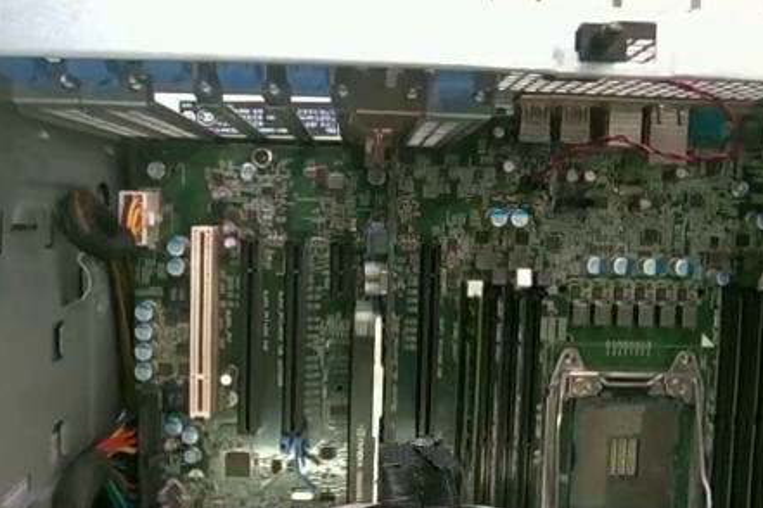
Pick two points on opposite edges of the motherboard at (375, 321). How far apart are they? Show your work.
True size ≈ 27.4 cm
Endpoints: (135, 318), (725, 326)
Size in pixels = √((725 − 135)² + (326 − 318)²) = 590 px
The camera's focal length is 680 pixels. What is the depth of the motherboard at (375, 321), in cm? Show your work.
Distance from the camera = focal length × true size / size in pixels = 680 × 27.4 / 590 = 31.6 cm
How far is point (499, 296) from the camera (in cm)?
31.2
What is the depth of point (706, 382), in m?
0.323
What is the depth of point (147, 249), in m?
0.310
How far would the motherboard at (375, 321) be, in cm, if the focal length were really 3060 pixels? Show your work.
Distance from the camera = focal length × true size / size in pixels = 3060 × 27.4 / 590 = 142.1 cm
